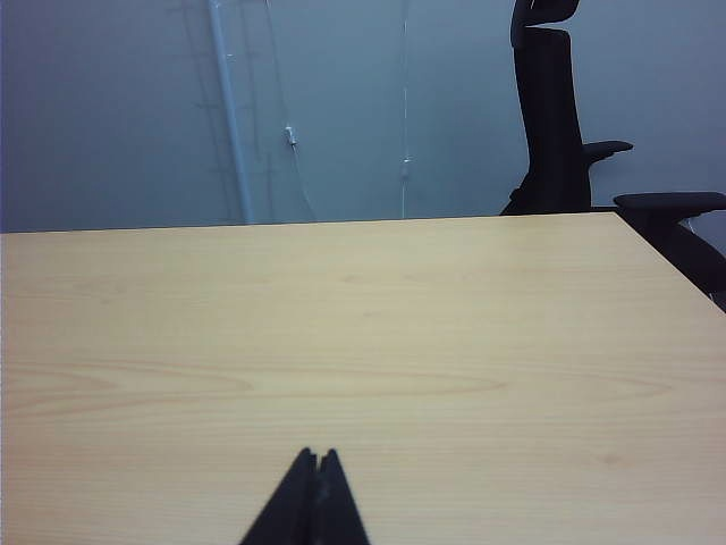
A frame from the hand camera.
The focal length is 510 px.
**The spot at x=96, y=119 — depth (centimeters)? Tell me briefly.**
The spot at x=96, y=119 appears at a camera distance of 200.4 centimeters.

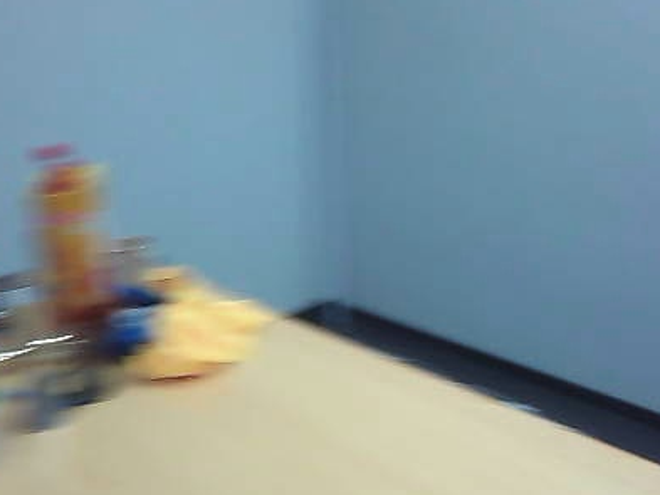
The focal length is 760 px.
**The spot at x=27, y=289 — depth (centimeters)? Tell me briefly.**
The spot at x=27, y=289 appears at a camera distance of 120.5 centimeters.

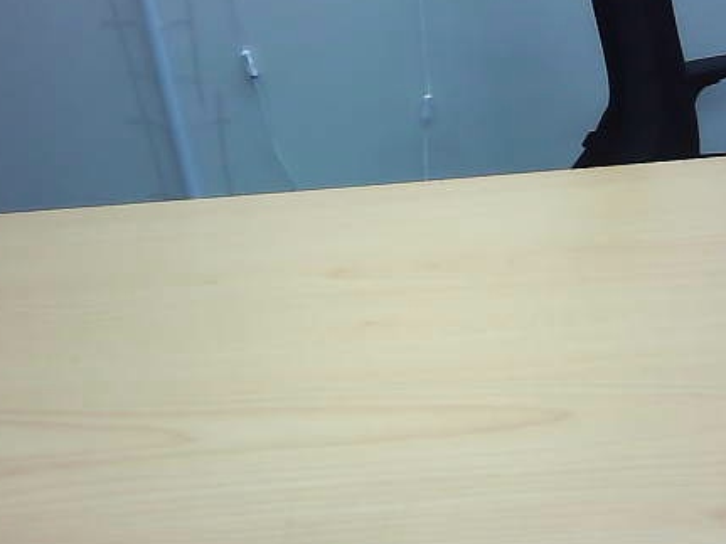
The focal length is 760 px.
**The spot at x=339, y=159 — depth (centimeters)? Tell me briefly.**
The spot at x=339, y=159 appears at a camera distance of 209.5 centimeters.

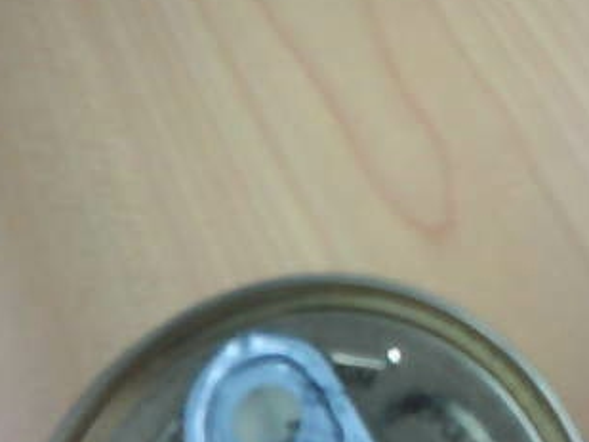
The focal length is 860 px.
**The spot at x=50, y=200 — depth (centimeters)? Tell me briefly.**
The spot at x=50, y=200 appears at a camera distance of 19.4 centimeters.

